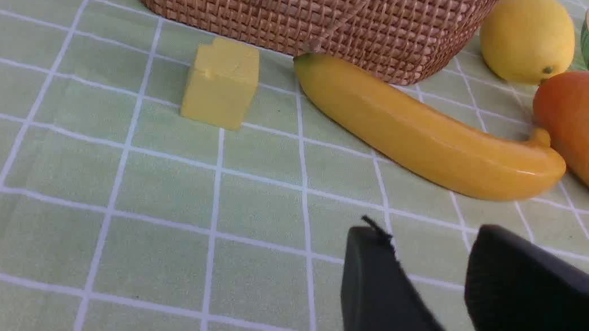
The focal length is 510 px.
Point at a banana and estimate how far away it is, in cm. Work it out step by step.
Location: (430, 138)
Opposite edges: (304, 93), (558, 180)
Size in the image = √((558 - 304)² + (180 - 93)²) = 268 px
True size ≈ 15.5 cm
Depth = focal length × true size / size in the image = 510 × 15.5 / 268 = 29.5 cm
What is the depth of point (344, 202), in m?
0.282
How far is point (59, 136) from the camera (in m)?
0.243
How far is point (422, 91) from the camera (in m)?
0.368
